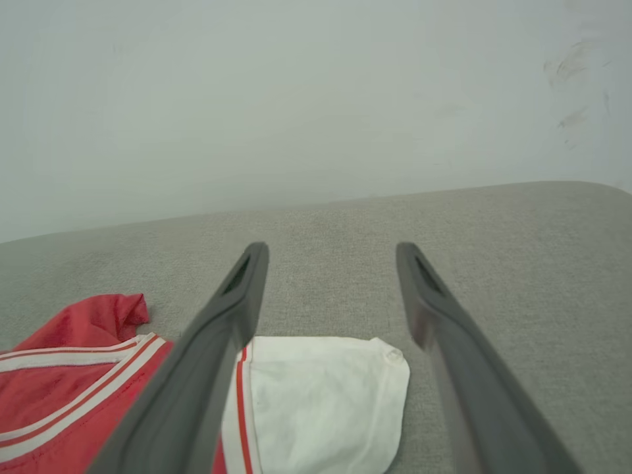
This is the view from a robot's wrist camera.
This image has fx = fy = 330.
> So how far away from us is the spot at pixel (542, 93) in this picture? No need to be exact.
51 centimetres
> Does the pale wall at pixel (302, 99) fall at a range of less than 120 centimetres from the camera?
Yes
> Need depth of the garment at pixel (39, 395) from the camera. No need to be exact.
21 centimetres
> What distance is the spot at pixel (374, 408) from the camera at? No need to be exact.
21 centimetres
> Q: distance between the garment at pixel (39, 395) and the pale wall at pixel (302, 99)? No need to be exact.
52 centimetres
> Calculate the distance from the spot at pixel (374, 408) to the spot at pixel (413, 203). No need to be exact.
28 centimetres
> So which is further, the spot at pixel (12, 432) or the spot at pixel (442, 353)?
The spot at pixel (12, 432)
